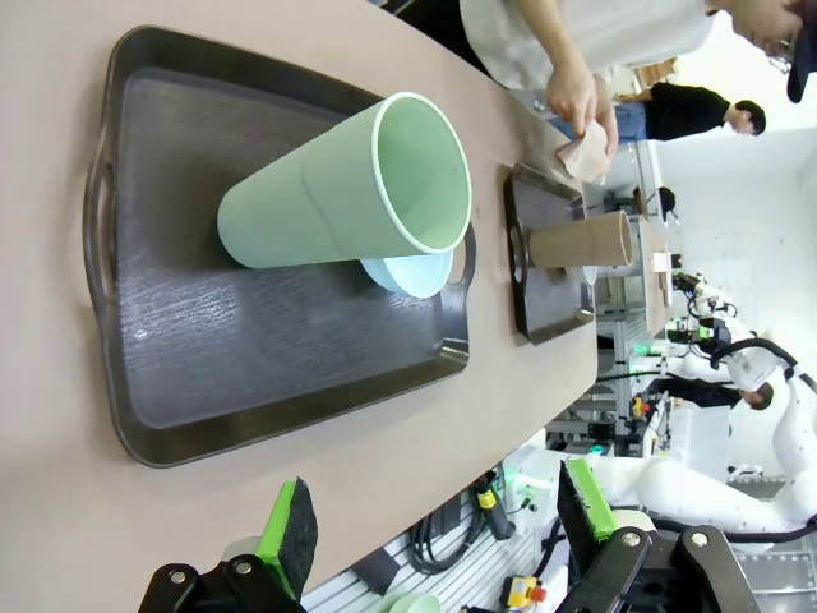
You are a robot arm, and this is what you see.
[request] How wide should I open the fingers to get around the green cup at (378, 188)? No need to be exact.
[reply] 3 inches.
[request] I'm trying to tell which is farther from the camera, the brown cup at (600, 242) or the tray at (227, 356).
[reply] The brown cup.
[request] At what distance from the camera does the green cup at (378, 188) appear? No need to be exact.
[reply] 8 inches.
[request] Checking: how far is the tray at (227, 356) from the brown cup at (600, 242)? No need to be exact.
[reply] 22 inches.
